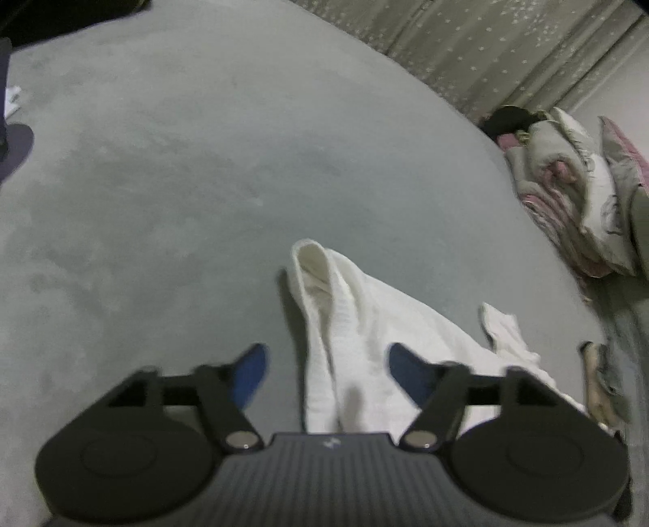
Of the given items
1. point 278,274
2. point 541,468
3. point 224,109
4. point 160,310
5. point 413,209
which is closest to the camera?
point 541,468

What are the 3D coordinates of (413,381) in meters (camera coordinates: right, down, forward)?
(0.032, 0.042, 0.110)

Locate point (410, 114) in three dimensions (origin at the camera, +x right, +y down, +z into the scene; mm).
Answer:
(186, -386, 622)

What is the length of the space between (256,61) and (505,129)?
5.501ft

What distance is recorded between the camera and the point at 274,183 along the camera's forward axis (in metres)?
0.26

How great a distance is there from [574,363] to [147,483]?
2.233ft

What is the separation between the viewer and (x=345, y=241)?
0.26 meters

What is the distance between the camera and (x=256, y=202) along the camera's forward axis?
0.23 m

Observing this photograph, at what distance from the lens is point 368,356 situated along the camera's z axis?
0.18 meters

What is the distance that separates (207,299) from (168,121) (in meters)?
0.19

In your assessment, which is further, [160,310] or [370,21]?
[370,21]

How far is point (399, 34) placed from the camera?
1621 millimetres

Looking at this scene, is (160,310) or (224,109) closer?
(160,310)

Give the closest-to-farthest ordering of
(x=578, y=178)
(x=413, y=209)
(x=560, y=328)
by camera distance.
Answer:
(x=413, y=209), (x=560, y=328), (x=578, y=178)

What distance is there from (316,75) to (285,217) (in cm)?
40.2

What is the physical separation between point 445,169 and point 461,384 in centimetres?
52.9

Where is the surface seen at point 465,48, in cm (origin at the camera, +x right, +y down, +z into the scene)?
(97.4, -165.8, 154.7)

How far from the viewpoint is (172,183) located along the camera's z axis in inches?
7.84

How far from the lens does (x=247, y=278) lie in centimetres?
19.5

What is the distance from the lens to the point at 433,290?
11.65 inches

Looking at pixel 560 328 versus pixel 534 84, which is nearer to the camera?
pixel 560 328

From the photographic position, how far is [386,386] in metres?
0.18

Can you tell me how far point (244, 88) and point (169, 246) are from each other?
0.878 ft
